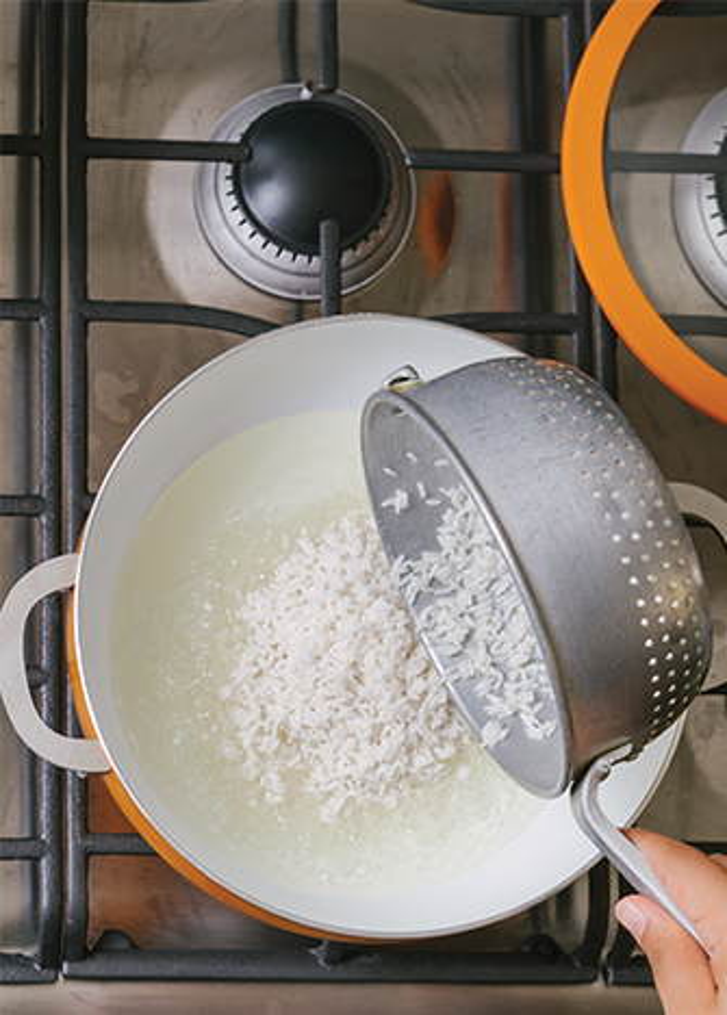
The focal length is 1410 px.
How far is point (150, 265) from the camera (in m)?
0.678
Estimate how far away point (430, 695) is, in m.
0.637
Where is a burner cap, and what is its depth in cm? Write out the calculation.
Location: (307, 191)
Edge pixels: (198, 215), (409, 168)
Size in the image = sqrt((409 - 198)**2 + (215 - 168)**2) = 216 px
Physical size ~ 10.0 cm
Depth = focal length * physical size / size in the image = 1410 * 10.0 / 216 = 65.3 cm
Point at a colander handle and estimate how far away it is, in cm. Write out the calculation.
Location: (619, 840)
Edge pixels: (584, 775), (708, 955)
Size in the image = sqrt((708 - 584)**2 + (955 - 775)**2) = 219 px
Physical size ~ 8.2 cm
Depth = focal length * physical size / size in the image = 1410 * 8.2 / 219 = 52.8 cm
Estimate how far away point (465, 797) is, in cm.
64.5
